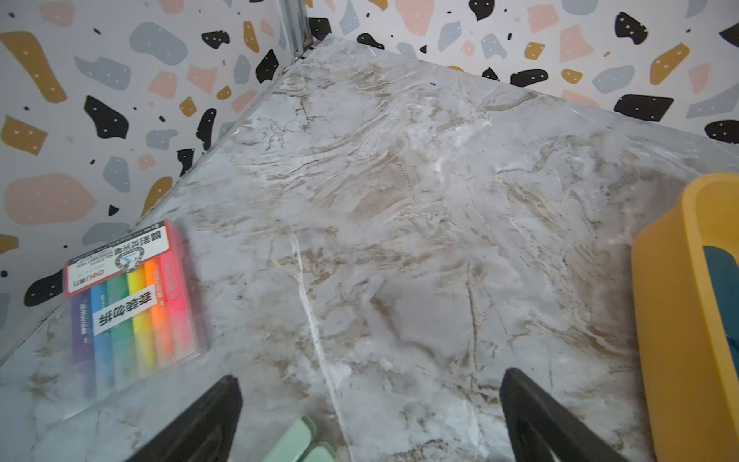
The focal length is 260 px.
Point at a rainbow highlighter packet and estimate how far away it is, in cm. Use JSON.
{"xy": [134, 335], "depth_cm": 21.3}
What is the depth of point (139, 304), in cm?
22.3
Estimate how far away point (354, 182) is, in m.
0.30
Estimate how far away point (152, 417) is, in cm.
19.9
